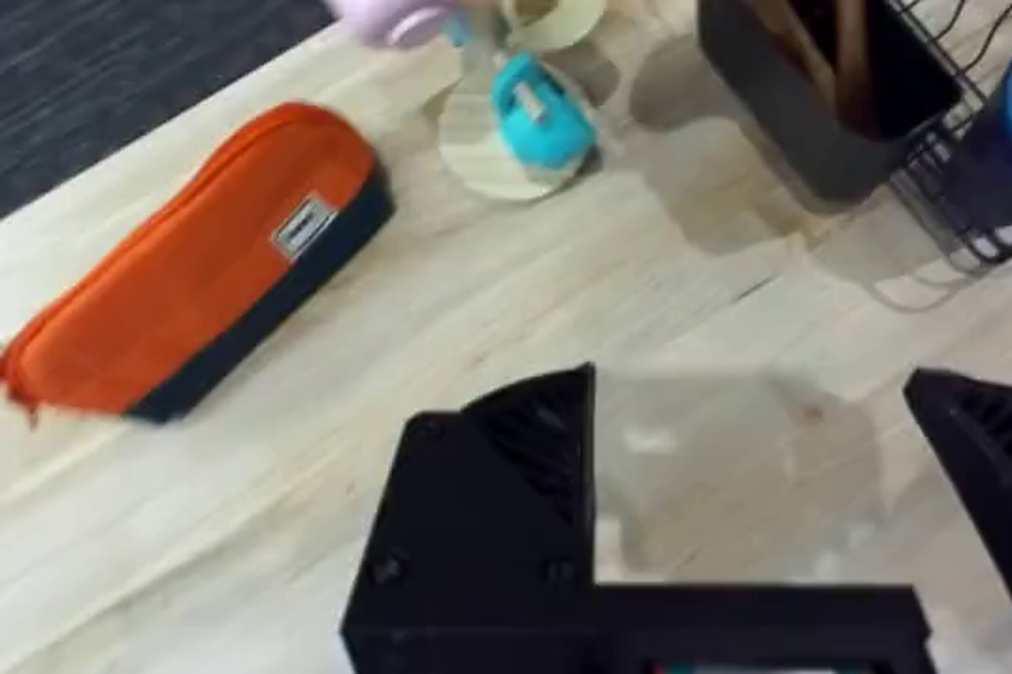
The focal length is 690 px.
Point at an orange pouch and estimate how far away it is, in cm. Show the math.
Pixel: (191, 264)
Endpoints: (63, 408), (361, 134)
Apparent size = √((361 − 63)² + (408 − 134)²) = 405 px
Actual size ≈ 22.6 cm
Depth = focal length × actual size / apparent size = 690 × 22.6 / 405 = 38.5 cm
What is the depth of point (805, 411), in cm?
41.3
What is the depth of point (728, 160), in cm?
44.7
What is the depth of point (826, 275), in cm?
42.9
